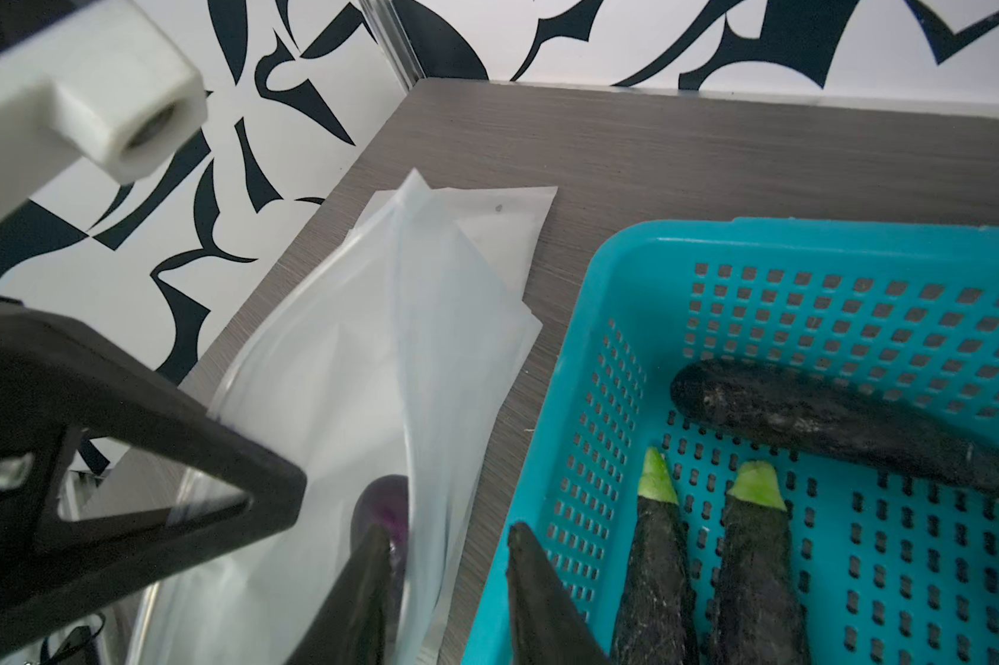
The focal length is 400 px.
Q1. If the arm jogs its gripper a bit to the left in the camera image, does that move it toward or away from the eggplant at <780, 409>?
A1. away from

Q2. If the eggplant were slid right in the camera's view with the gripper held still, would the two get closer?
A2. no

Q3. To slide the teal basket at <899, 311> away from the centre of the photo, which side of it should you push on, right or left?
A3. left

